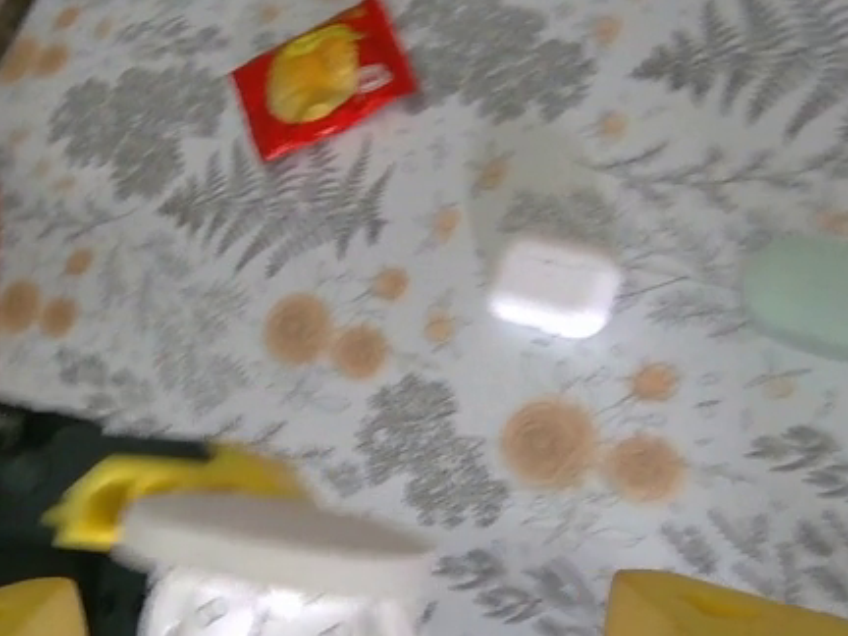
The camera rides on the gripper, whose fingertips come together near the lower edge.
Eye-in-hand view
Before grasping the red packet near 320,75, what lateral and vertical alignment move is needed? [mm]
7 millimetres left and 12 millimetres up
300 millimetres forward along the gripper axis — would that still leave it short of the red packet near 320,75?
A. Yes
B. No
A
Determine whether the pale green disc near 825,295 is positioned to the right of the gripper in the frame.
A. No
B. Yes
B
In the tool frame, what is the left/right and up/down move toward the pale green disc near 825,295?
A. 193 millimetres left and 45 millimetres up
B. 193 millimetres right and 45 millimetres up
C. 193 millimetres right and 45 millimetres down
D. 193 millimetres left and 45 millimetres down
C
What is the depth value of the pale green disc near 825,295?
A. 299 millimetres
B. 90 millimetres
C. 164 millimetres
A
